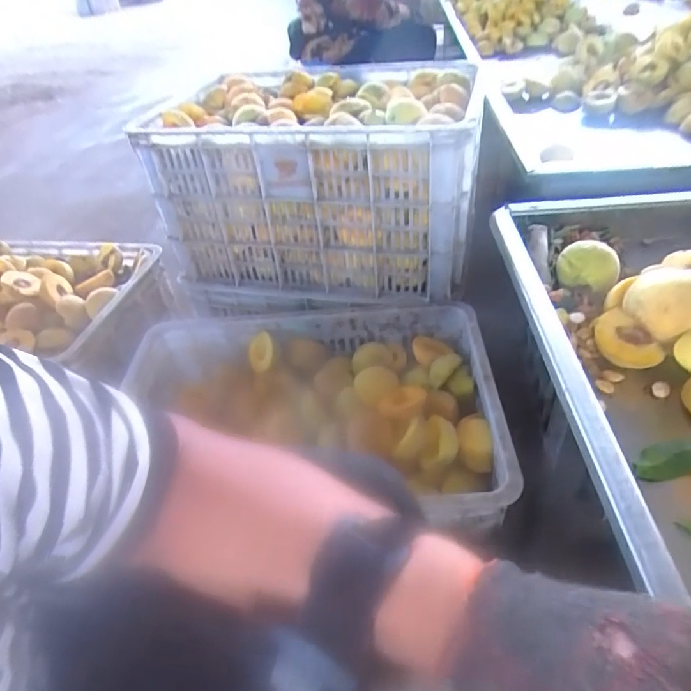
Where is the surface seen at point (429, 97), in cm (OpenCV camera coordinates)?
(14.1, -41.8, 83.6)

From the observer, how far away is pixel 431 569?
0.687ft

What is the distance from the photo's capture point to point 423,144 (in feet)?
2.117

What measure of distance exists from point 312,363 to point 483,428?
33.2cm

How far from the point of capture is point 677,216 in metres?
0.617

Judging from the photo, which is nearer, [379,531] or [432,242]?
[379,531]

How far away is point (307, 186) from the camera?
0.755 meters

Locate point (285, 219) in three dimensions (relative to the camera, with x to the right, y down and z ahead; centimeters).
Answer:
(-10.0, -20.9, 82.1)

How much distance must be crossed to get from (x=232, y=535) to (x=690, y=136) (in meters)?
1.070

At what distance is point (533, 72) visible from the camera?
5.133ft

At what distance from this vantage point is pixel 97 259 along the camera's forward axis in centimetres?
108.4

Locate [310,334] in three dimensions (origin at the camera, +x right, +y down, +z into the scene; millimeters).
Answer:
(-61, -19, 860)

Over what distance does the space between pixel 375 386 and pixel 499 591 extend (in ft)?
1.820

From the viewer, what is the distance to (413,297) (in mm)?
841

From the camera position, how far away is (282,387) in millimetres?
821

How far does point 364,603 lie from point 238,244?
0.735 m

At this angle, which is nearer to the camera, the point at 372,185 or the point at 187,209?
the point at 372,185

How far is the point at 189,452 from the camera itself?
0.268 meters

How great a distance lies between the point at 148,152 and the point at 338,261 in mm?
342

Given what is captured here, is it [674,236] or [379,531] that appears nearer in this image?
[379,531]

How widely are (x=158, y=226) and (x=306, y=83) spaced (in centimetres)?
125.8

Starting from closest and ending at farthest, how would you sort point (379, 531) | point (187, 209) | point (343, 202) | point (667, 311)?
point (379, 531) < point (667, 311) < point (343, 202) < point (187, 209)

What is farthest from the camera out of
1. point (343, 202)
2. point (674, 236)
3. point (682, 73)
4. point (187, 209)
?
point (682, 73)
